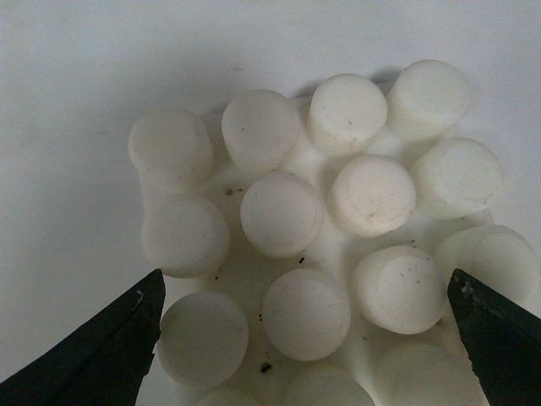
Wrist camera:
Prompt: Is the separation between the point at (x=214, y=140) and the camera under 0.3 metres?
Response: yes

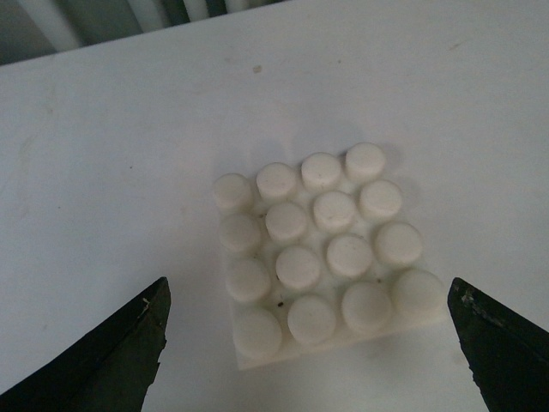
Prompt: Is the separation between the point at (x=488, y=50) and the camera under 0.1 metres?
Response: no

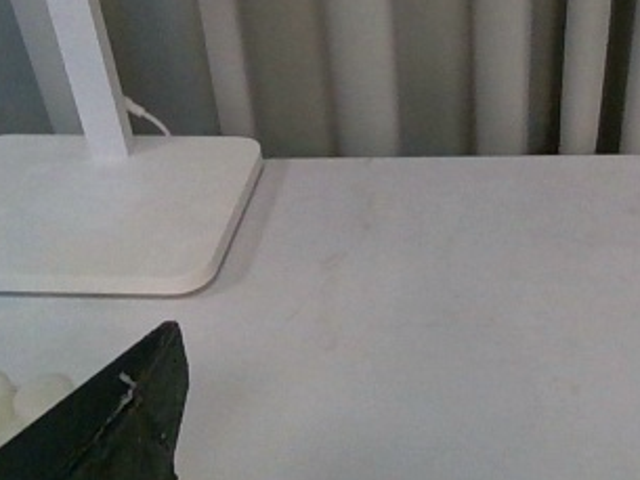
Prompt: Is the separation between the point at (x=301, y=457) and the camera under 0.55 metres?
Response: yes

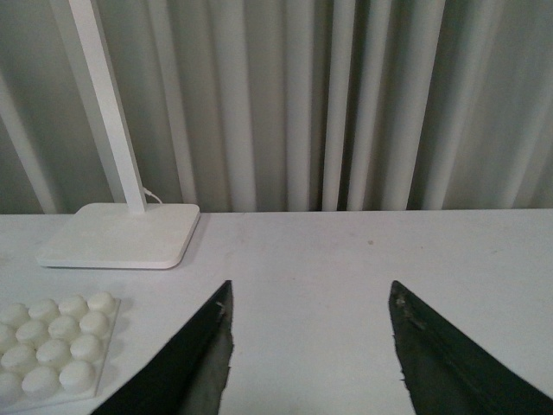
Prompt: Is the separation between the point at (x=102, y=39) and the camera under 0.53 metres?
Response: yes

